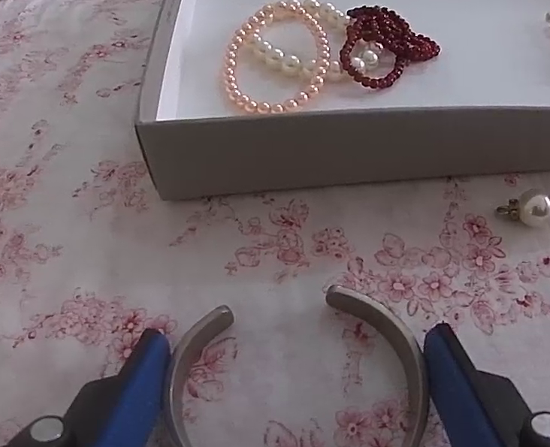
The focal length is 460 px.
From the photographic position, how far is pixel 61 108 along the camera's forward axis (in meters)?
0.198

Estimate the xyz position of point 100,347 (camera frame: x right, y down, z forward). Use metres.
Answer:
(-0.052, 0.036, 0.126)

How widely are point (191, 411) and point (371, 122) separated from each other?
9.6cm

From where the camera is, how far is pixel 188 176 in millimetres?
147

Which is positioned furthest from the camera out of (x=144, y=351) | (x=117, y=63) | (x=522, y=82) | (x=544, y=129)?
(x=117, y=63)

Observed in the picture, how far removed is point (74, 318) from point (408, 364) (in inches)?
3.91

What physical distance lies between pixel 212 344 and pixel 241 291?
0.062 feet

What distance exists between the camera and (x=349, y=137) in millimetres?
137

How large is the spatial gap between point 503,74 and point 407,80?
0.054 metres

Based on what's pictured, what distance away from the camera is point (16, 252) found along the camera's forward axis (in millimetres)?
148

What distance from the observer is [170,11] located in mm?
190

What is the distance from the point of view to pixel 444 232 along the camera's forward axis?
0.145m

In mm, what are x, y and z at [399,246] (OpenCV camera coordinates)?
(39, 7, 142)

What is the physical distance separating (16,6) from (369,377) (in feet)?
1.181

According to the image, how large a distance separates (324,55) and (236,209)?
8.0 centimetres

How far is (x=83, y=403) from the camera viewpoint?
0.085 meters

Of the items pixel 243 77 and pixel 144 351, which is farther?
pixel 243 77

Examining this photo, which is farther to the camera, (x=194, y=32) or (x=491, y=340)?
(x=194, y=32)

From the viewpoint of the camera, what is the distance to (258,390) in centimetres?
11.7

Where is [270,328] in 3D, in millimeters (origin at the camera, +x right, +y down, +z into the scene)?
(-1, 30, 128)

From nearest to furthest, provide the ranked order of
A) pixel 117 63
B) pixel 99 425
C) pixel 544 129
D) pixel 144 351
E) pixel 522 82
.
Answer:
pixel 99 425, pixel 144 351, pixel 544 129, pixel 522 82, pixel 117 63

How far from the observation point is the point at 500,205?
0.150 metres

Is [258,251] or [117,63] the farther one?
[117,63]
